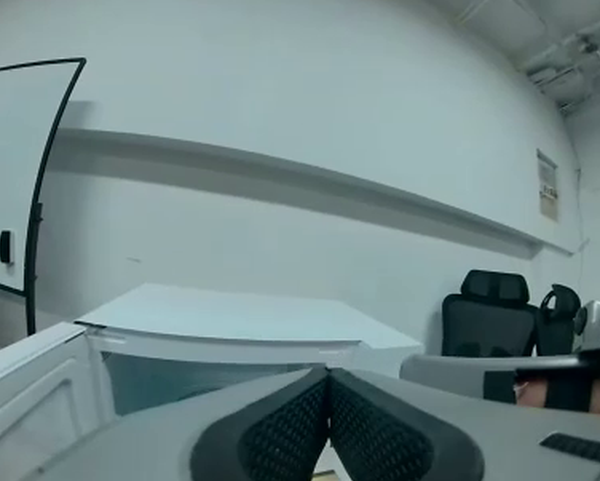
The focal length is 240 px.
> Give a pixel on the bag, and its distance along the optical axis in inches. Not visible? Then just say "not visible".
not visible
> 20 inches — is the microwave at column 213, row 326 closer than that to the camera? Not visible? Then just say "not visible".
yes
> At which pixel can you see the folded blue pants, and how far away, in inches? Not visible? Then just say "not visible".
not visible
